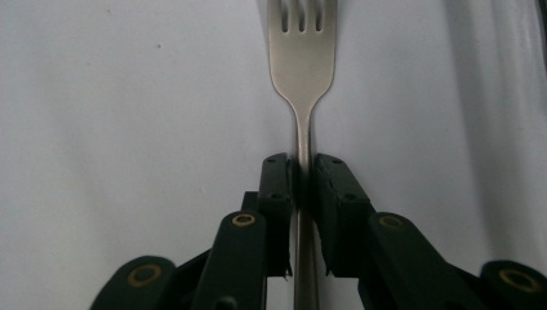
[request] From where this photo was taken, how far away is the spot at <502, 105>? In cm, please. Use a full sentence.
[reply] From the viewpoint of this photo, the spot at <502, 105> is 10.2 cm away.
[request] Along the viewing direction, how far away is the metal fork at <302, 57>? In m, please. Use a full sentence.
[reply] The metal fork at <302, 57> is at a depth of 0.087 m.
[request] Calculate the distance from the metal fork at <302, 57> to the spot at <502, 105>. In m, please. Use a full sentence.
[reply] The metal fork at <302, 57> and the spot at <502, 105> sit about 0.078 m from each other.
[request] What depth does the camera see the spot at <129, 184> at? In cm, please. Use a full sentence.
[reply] In this image, the depth of the spot at <129, 184> is roughly 11.0 cm.
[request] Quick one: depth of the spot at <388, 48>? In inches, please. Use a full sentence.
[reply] The spot at <388, 48> sits 4.0 in from the camera.
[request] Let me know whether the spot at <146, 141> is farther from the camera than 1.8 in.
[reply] Yes
